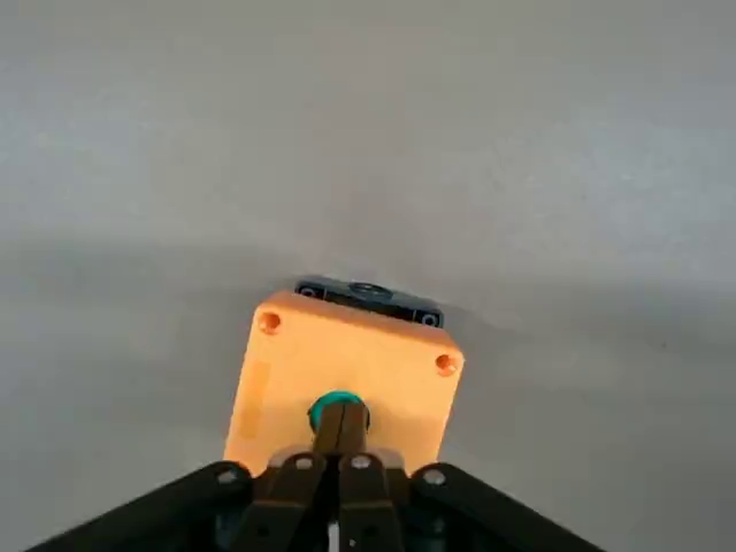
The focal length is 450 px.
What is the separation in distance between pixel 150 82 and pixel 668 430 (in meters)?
0.331

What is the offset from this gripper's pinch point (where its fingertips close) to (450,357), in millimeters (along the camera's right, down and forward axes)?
(39, -22, 13)

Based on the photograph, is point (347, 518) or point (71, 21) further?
point (71, 21)

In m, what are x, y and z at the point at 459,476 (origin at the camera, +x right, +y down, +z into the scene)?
(0.020, 0.044, 0.102)

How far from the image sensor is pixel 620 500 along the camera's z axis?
0.249 meters

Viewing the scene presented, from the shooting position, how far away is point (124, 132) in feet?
0.734

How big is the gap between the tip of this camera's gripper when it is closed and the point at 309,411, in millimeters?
17

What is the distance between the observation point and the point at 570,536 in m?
0.084

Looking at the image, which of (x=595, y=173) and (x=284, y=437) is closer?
(x=284, y=437)

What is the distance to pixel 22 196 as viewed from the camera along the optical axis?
22.7 cm

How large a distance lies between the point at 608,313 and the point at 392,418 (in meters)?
0.142

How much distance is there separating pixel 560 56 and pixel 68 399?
1.028ft

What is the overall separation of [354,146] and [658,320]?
0.609ft

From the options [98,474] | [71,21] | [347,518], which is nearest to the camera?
[347,518]

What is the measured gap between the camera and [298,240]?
23.1 cm

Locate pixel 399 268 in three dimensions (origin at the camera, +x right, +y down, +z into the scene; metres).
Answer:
(0.015, -0.007, 0.233)

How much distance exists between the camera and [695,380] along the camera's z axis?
242 mm

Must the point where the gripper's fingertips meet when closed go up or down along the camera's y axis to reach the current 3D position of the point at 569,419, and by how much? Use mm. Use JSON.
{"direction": "down", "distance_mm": 24}

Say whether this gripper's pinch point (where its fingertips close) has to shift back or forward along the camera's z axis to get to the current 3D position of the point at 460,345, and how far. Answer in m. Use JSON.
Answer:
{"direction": "forward", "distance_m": 0.082}

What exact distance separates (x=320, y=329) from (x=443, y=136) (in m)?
0.123

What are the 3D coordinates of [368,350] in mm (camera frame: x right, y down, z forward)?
(-1, 25, 166)

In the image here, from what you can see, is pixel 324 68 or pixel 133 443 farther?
pixel 133 443

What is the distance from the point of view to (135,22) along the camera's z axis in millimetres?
218

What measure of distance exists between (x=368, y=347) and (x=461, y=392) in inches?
3.80

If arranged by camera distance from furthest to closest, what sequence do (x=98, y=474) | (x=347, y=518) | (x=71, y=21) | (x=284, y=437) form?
(x=98, y=474) → (x=71, y=21) → (x=284, y=437) → (x=347, y=518)

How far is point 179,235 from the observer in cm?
23.0

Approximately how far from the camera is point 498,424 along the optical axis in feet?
0.798
